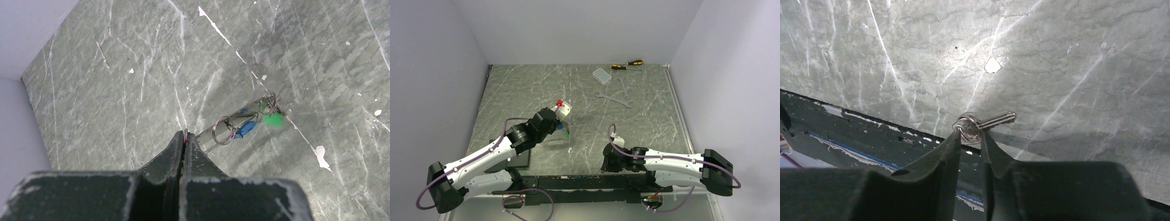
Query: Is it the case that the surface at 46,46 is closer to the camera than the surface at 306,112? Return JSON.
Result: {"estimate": false}
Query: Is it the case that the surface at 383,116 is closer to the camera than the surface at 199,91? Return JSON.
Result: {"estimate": true}
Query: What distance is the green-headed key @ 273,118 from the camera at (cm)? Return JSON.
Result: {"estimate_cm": 29.0}
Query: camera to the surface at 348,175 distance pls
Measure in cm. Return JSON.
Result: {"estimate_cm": 24.9}
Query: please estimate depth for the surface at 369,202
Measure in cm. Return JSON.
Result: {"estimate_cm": 23.8}
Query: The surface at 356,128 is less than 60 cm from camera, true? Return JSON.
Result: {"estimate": true}
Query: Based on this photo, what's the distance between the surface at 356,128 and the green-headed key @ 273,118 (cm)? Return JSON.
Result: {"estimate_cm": 9.9}
